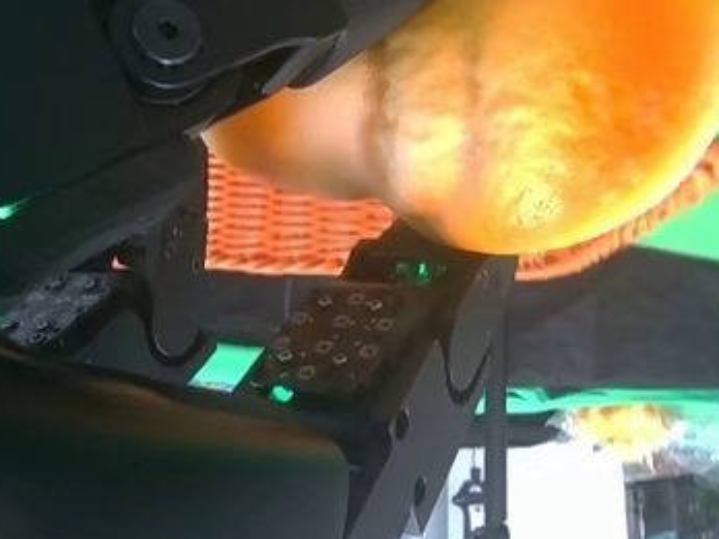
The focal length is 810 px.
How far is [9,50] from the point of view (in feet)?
0.234

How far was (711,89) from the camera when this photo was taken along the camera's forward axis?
106mm

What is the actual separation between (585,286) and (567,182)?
33.92 inches

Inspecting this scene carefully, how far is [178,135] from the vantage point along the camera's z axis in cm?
8.1

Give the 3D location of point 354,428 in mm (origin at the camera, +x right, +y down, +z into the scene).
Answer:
(-1, 19, 96)

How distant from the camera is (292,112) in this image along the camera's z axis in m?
0.115

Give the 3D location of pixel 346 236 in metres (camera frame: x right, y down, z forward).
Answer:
(-0.007, -0.017, 0.421)

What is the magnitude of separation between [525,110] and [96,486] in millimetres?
67

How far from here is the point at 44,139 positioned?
7.3 centimetres

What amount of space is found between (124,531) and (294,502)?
0.018m

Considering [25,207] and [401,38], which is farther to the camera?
[401,38]

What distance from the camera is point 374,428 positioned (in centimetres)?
9.7

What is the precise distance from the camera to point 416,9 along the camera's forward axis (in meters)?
0.102

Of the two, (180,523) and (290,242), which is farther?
(290,242)

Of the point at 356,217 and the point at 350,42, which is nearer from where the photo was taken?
the point at 350,42

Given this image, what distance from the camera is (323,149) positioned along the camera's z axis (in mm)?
116

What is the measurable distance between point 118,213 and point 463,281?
2.21 inches
